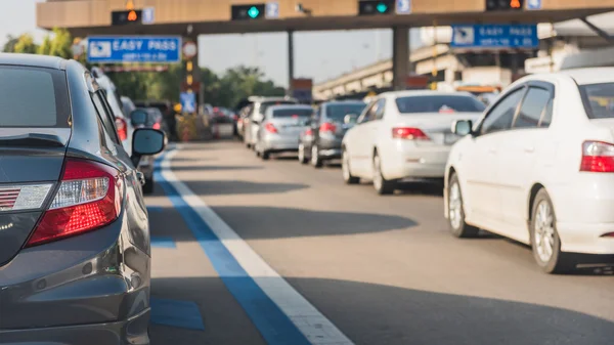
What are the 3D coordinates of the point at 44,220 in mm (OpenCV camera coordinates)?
(-941, 172, 4758)

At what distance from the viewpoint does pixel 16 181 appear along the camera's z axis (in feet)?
15.6

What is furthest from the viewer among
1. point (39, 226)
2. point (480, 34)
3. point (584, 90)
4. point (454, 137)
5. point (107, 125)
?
point (480, 34)

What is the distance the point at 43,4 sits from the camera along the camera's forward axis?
72.2 m

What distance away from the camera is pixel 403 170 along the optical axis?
59.0ft

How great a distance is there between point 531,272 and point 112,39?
5827cm

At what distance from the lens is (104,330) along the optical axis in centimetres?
473

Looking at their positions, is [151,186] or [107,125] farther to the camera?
[151,186]

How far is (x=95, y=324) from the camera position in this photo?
4711mm

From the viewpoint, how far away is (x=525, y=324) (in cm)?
759

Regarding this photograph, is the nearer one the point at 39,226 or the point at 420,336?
the point at 39,226

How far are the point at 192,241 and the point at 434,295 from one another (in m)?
4.22

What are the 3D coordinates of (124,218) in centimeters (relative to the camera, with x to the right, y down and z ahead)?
(-70, 18, 507)

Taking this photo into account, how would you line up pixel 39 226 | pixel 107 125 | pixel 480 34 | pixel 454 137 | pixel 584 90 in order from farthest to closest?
pixel 480 34, pixel 454 137, pixel 584 90, pixel 107 125, pixel 39 226

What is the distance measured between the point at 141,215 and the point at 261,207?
37.2 ft

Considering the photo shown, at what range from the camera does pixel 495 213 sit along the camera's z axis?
11.1 metres

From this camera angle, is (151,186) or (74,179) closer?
(74,179)

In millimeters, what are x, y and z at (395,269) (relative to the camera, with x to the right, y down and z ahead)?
(680, 747, 10203)

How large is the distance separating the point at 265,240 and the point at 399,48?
63265 mm

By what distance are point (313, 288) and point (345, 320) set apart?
4.72ft

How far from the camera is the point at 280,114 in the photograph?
34.5 metres

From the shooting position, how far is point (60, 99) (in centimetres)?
573

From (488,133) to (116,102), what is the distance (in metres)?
7.06
